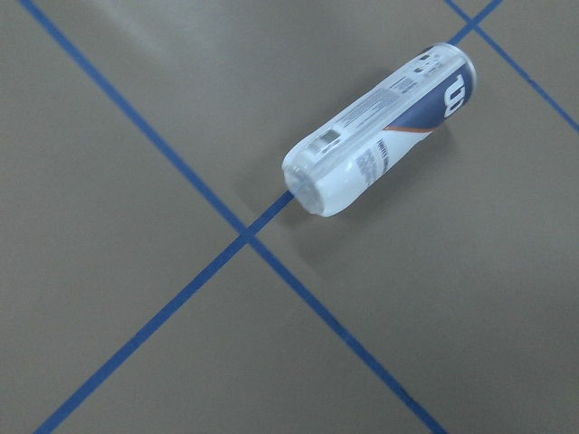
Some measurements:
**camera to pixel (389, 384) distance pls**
402 mm

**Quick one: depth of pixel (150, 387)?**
358 mm

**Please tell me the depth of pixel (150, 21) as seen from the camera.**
446 mm

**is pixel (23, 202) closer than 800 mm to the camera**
Yep

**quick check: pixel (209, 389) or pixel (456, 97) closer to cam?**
Pixel (209, 389)

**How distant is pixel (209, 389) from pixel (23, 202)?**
235 mm

